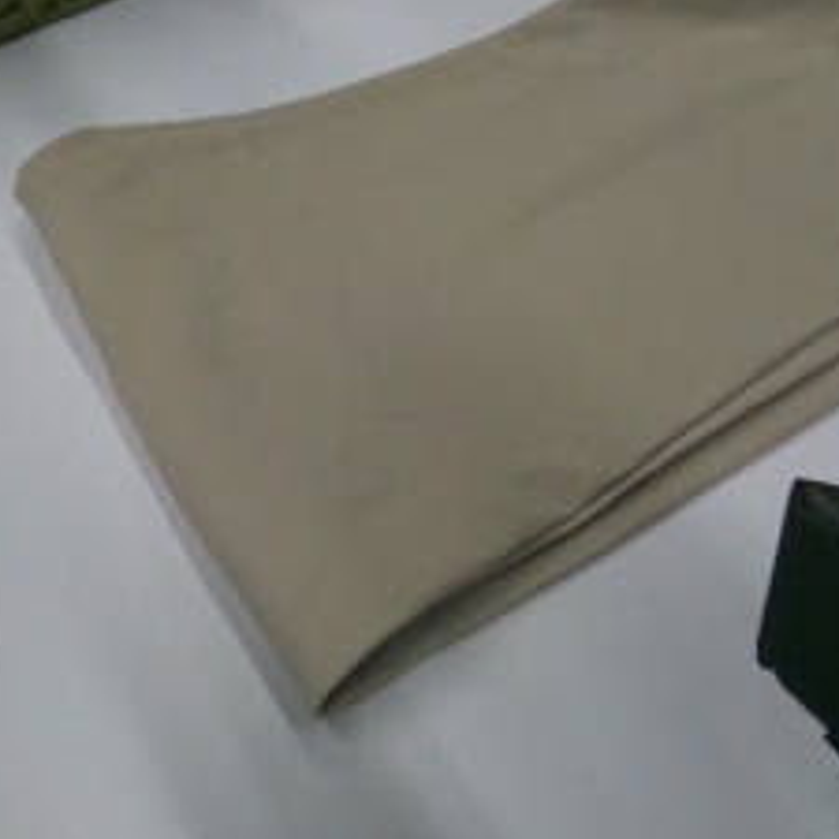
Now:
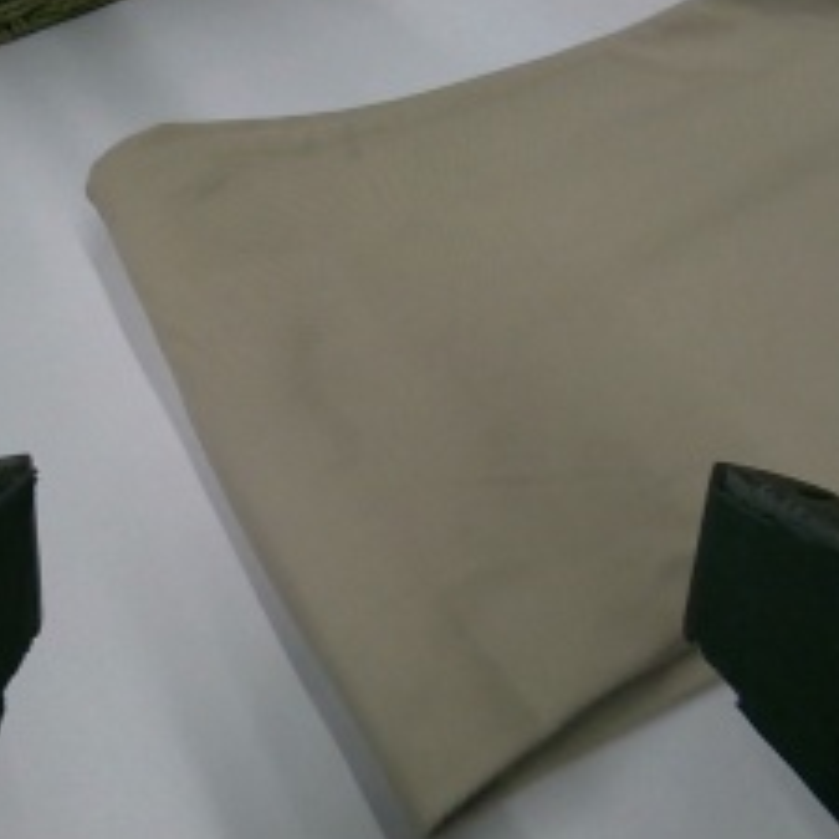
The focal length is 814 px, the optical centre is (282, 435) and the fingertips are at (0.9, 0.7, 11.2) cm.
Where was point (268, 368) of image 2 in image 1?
[180, 335]
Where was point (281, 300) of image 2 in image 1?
[192, 277]
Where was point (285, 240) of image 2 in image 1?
[194, 226]
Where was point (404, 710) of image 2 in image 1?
[296, 606]
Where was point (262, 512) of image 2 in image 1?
[177, 457]
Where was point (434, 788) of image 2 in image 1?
[323, 669]
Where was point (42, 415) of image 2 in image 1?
out of view
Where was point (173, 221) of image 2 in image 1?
[93, 214]
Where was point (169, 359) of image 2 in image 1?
[93, 334]
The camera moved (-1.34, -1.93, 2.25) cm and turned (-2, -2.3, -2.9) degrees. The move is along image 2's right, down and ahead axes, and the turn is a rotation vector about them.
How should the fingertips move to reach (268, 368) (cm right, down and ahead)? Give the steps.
Match in image 1: (180, 335)
Lens distortion: small
Without the rotation = (180, 335) rotated by (2, 2.3, 2.9) degrees = (219, 302)
Disparity in y = 302 − 368 = -66 px
Pixels from centre = 302 − 435 = -133 px
Depth = (focal length × move down − pixels from centre × move ahead) ÷ disparity = (814 × (-1.93) − (-133) × 2.25) ÷ (-66) = (-1571.02 − (-299.25)) ÷ (-66) = -1271.77 ÷ (-66) = 19.3 cm
Right of the camera = (x − centre x) × depth ÷ focal length = (268 − 282) × 19.3 ÷ 814 = -0.3 cm
Down from the camera = (y − centre y) × depth ÷ focal length = (368 − 435) × 19.3 ÷ 814 = -1.6 cm
Offset = (right, down, depth) − fingertips = (-0.3, -1.6, 19.3) − (0.9, 0.7, 11.2) = (-1.2, -2.3, 8.1) cm
If I closed now, would that point be between the fingertips? no
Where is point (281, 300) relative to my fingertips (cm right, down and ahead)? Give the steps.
Match in image 1: (192, 277)
Lens distortion: small
Without the rotation = (192, 277) rotated by (2, 2.3, 2.9) degrees = (233, 244)
Disparity in y = 244 − 300 = -56 px
Pixels from centre = 244 − 435 = -191 px
Depth = (focal length × move down − pixels from centre × move ahead) ÷ disparity = (814 × (-1.93) − (-191) × 2.25) ÷ (-56) = (-1571.02 − (-429.75)) ÷ (-56) = -1141.27 ÷ (-56) = 20.4 cm
Right of the camera = (x − centre x) × depth ÷ focal length = (281 − 282) × 20.4 ÷ 814 = 0.0 cm
Down from the camera = (y − centre y) × depth ÷ focal length = (300 − 435) × 20.4 ÷ 814 = -3.4 cm
Offset = (right, down, depth) − fingertips = (0.0, -3.4, 20.4) − (0.9, 0.7, 11.2) = (-0.9, -4.1, 9.2) cm
If I closed now, would that point be between the fingertips? no
